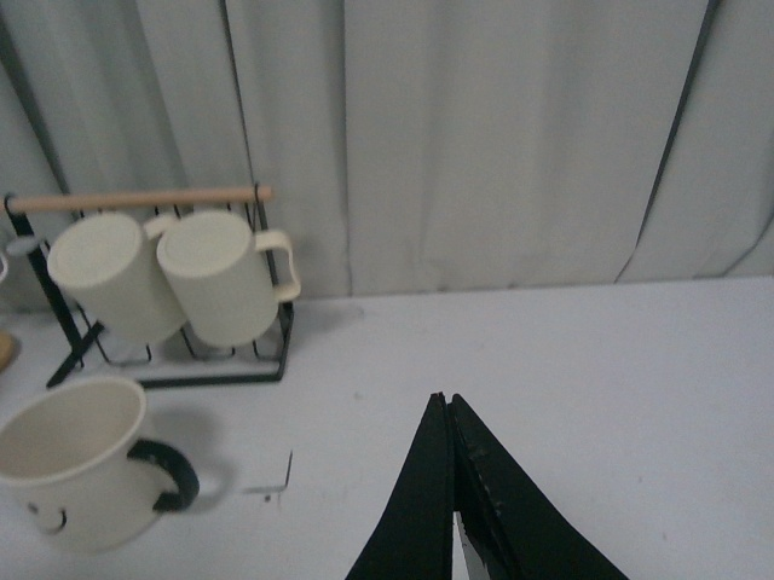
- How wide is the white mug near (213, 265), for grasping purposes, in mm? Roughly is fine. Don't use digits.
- one hundred two millimetres
